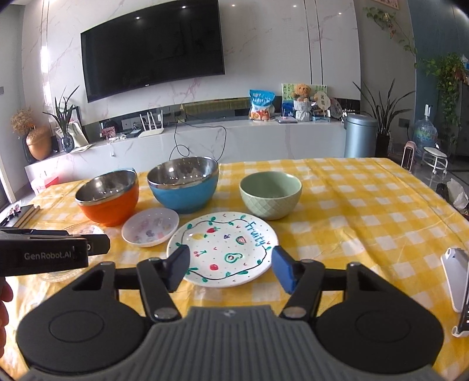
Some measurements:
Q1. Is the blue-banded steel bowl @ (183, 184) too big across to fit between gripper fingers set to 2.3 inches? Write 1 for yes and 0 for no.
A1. 1

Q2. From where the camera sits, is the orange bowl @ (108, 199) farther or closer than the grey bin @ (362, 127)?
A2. closer

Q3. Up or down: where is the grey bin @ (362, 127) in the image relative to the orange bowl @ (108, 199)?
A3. up

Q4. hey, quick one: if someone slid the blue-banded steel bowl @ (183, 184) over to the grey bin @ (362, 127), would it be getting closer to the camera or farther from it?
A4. farther

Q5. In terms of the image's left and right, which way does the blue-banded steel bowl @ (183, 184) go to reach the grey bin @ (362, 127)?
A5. right

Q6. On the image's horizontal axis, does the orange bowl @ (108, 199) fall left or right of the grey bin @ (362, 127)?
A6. left

